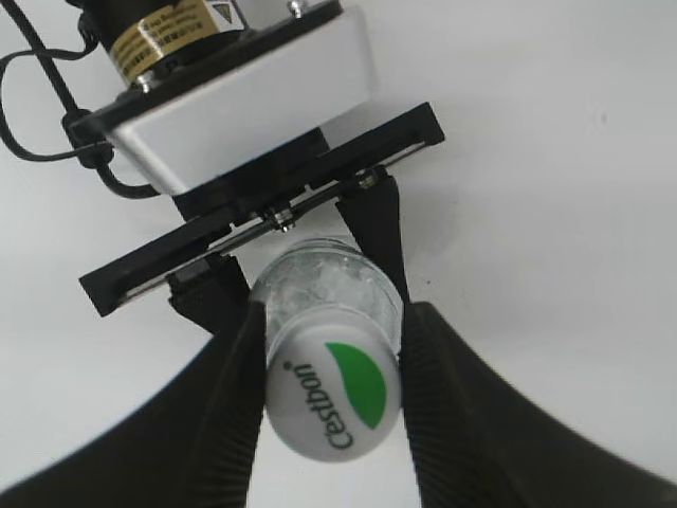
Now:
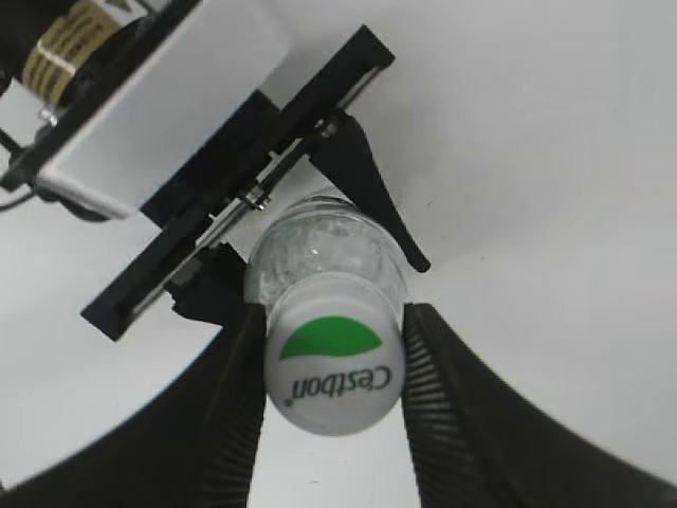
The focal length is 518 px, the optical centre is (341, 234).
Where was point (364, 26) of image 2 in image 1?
[427, 104]
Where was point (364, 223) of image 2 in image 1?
[375, 272]
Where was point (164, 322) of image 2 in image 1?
[143, 315]
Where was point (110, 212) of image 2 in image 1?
[163, 185]
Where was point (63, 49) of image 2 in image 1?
[160, 33]
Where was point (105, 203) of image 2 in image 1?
[162, 175]
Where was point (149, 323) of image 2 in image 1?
[128, 311]
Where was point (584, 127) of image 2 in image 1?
[591, 258]
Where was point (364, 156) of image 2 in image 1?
[392, 215]
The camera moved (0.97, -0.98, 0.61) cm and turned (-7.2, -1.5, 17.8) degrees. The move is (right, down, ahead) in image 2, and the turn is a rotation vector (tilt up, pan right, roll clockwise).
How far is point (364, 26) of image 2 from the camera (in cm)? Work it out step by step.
Match in image 1: (427, 104)
Lens distortion: small
Without the rotation = (427, 104) rotated by (7.2, 1.5, -17.8) degrees = (388, 9)
Shift in x = 388 - 364 = 24 px
Pixels from centre = 388 - 341 = 47 px
Depth = (focal length × move right - pixels from centre × move ahead) / shift = (518 × 0.97 - 47 × 0.61) / 24 = (502.46 - 28.67) / 24 = 473.79 / 24 = 19.7 cm
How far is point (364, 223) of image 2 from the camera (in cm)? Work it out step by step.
Match in image 1: (375, 272)
Lens distortion: small
Without the rotation = (375, 272) rotated by (7.2, 1.5, -17.8) degrees = (388, 194)
Shift in y = 194 - 223 = -29 px
Pixels from centre = 194 - 234 = -40 px
Depth = (focal length × move down - pixels from centre × move ahead) / shift = (518 × (-0.98) - (-40) × 0.61) / (-29) = (-507.64 - (-24.4)) / (-29) = -483.24 / (-29) = 16.7 cm
